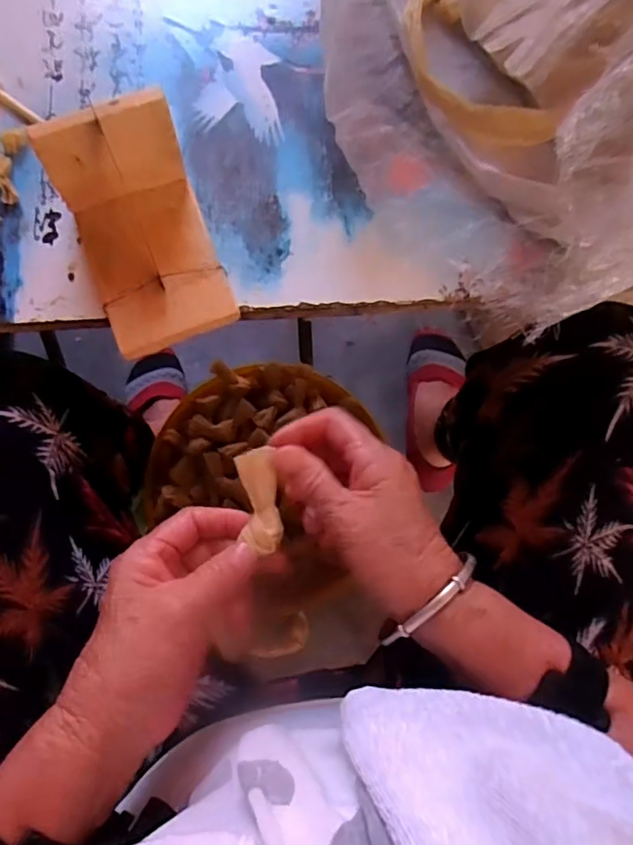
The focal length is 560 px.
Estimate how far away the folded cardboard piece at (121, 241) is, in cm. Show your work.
Opposite edges: (93, 104), (177, 344)
True size ≈ 14.2 cm
Size in pixels = √((177 − 93)² + (344 − 104)²) = 254 px
Depth = focal length × true size / size in pixels = 560 × 14.2 / 254 = 31.3 cm
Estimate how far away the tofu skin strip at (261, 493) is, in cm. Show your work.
Opposite edges: (255, 448), (262, 555)
True size ≈ 6.2 cm
Size in pixels = √((262 − 255)² + (555 − 448)²) = 107 px
Depth = focal length × true size / size in pixels = 560 × 6.2 / 107 = 32.4 cm
